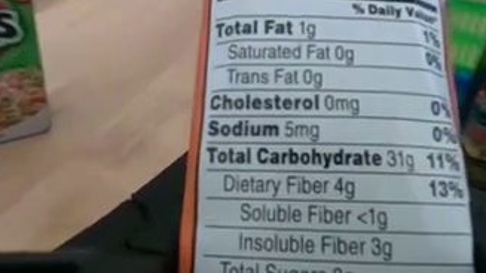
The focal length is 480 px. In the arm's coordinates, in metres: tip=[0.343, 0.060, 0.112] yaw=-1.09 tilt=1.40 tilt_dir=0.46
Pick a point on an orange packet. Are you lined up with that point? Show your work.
Orange packet: at (327, 221)
Going straight down, the gripper lands at: (289, 153)
Error right in the picture ≈ -0.001 m
Error up in the picture ≈ -0.041 m
Picture right, in the arm's axes = (cos(yaw), sin(yaw)) = (cos(-1.09), sin(-1.09)) = (0.462, -0.887)
Picture up, in the arm's axes = (-sin(yaw), cos(yaw)) = (0.887, 0.462)
Move = error right · picture right + error up · picture up = -0.001 · (0.462, -0.887) + (-0.041) · (0.887, 0.462) = (-0.037, -0.018) m
Target = tip + move = (0.343, 0.060) + (-0.037, -0.018) = (0.306, 0.042) m
Length of the move = √((-0.037)² + (-0.018)²) = 0.041 m
Lined up (within 0.02 m)? 0.041 ≥ 0.02, so no
